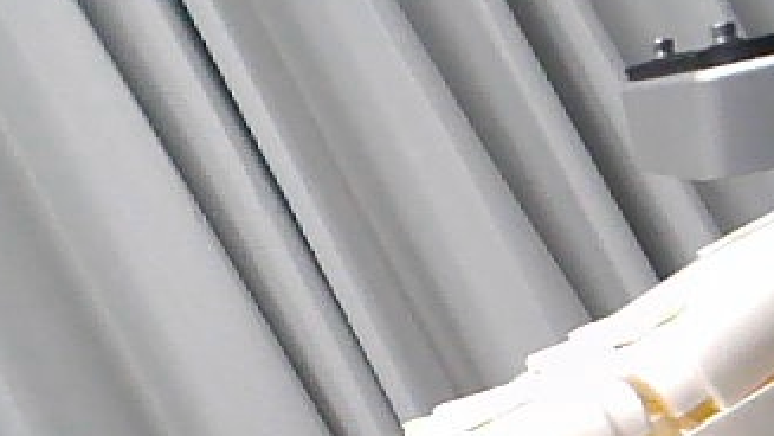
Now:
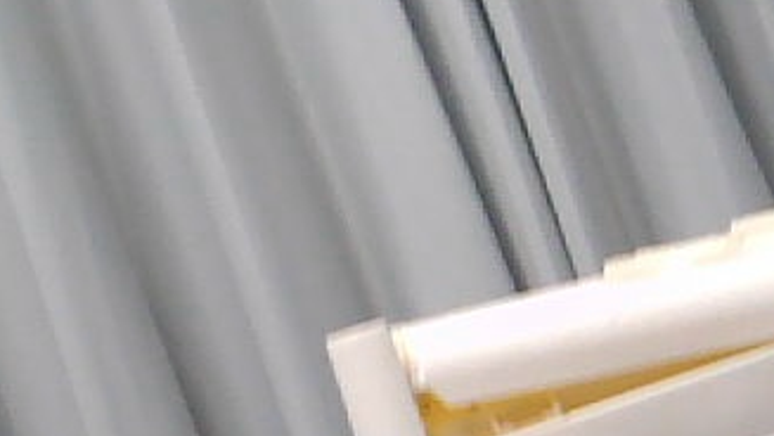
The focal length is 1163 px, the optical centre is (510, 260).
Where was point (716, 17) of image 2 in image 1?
[497, 141]
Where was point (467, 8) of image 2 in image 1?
[244, 168]
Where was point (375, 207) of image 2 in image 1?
[175, 387]
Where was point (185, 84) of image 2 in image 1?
out of view
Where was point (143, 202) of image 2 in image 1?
out of view
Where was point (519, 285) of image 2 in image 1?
out of view
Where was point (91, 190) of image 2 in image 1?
out of view
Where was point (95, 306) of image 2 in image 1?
out of view
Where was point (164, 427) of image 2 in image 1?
out of view
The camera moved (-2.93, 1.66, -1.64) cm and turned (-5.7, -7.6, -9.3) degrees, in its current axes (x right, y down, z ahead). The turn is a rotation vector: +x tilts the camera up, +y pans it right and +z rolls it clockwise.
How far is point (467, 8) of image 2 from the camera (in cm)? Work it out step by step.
In image 1: (244, 168)
Lens distortion: small
Without the rotation = (244, 168) rotated by (5.7, 7.6, 9.3) degrees = (427, 24)
Disparity in x = 427 - 467 = -40 px
Pixels from centre = 427 - 510 = -83 px
Depth = (focal length * move right - pixels from centre * move ahead) / disparity = (1163 * (-2.93) - (-83) * (-1.64)) / (-40) = (-3407.59 - 136.12) / (-40) = -3543.71 / (-40) = 88.6 cm
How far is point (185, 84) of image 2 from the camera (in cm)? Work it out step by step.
In image 1: out of view, so can't triangulate
Depth by eye: about 85.2 cm
